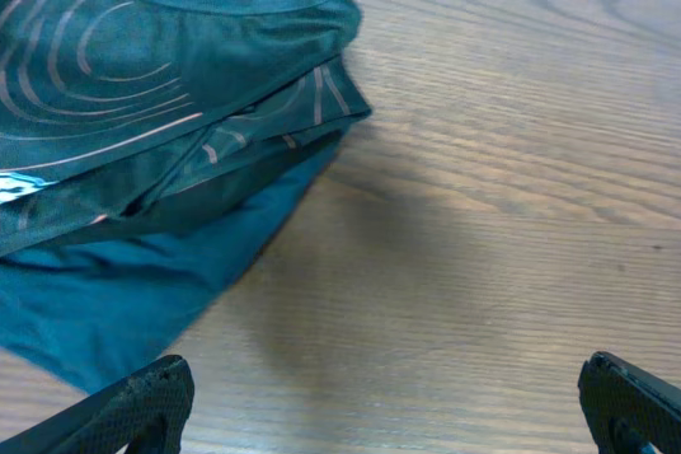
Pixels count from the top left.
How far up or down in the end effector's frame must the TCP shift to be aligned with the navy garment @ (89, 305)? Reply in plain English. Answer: The gripper's vertical error to the navy garment @ (89, 305), expressed in its own frame, is 0.043 m down.
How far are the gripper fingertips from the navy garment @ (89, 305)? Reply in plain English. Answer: The Euclidean distance from the gripper fingertips to the navy garment @ (89, 305) is 0.168 m.
